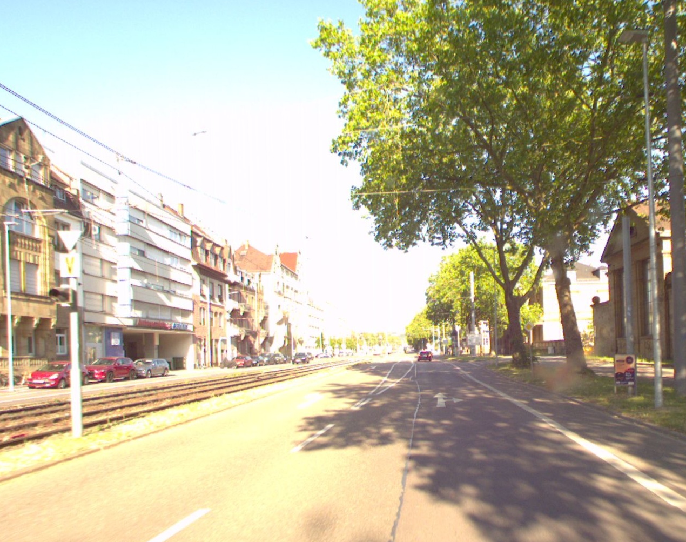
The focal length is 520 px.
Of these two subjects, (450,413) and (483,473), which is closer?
(483,473)

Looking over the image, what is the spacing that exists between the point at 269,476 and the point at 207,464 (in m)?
1.24

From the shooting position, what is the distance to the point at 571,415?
11.4 m

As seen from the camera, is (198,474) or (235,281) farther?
(235,281)

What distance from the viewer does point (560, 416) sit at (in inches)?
444

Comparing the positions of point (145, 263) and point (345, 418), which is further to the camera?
point (145, 263)

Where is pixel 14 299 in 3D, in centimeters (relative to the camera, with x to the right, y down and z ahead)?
(-1885, 196, 3476)

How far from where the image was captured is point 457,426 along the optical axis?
33.2 feet

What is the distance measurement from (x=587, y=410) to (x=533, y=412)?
1549mm

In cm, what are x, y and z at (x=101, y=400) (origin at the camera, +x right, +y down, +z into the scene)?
(-862, 479, 2051)

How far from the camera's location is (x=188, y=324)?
60641 millimetres

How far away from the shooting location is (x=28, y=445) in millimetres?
10114

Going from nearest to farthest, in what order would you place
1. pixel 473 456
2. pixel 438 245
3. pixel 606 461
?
pixel 606 461
pixel 473 456
pixel 438 245

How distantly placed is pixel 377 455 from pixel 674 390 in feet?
29.0

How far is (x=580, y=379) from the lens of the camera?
19276 millimetres

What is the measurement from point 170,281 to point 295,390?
133ft

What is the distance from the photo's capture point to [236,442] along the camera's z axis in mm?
9014

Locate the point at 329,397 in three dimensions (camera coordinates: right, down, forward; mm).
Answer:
(-361, 4125, 17235)

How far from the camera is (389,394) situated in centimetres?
1834

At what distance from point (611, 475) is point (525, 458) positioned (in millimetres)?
1321

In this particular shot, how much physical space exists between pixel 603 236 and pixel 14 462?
33665mm

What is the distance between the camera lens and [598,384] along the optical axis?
1718cm

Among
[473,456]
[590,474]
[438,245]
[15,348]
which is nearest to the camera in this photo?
[590,474]
